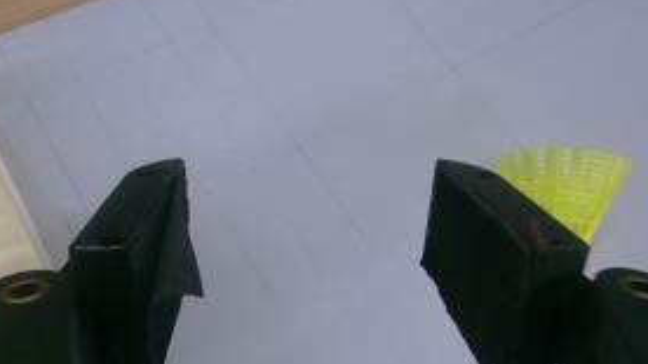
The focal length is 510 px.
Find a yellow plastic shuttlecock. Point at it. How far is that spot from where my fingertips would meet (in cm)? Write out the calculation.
Where the fingertips would meet: pixel (307, 210), depth ≈ 10.8 cm
Yellow plastic shuttlecock: pixel (571, 179), depth ≈ 24.9 cm
Forward = object depth - fingertip depth = 24.9 - 10.8 = 14.1 cm
Right of the fingertips ≈ 13.6 cm
Down from the fingertips ≈ -2.2 cm
Distance = sqrt(forward^2 + right^2 + down^2) = sqrt(14.1^2 + 13.6^2 + (-2.2)^2) = 19.7 cm
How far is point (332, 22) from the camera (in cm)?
33.4
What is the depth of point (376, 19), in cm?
33.9
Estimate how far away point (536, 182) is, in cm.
25.7
